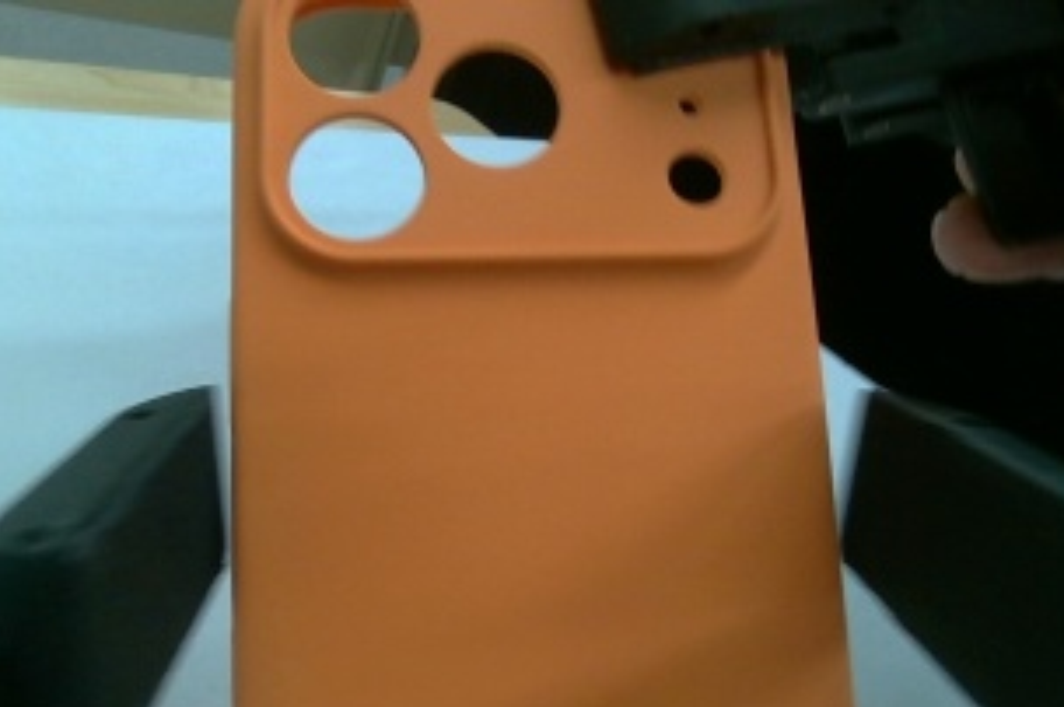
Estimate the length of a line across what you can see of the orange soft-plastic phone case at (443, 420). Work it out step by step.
Actual size ≈ 7.4 cm
Edge pixels: (236, 420), (824, 420)
Apparent size = 824 − 236 = 588 px
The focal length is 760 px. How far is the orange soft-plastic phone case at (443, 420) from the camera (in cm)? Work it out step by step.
Distance = focal length × actual size / apparent size = 760 × 7.4 / 588 = 9.6 cm
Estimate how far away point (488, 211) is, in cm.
9.5
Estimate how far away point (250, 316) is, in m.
0.093
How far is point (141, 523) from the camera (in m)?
0.071
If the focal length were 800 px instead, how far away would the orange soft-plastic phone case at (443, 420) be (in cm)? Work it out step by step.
Distance = focal length × actual size / apparent size = 800 × 7.4 / 588 = 10.1 cm
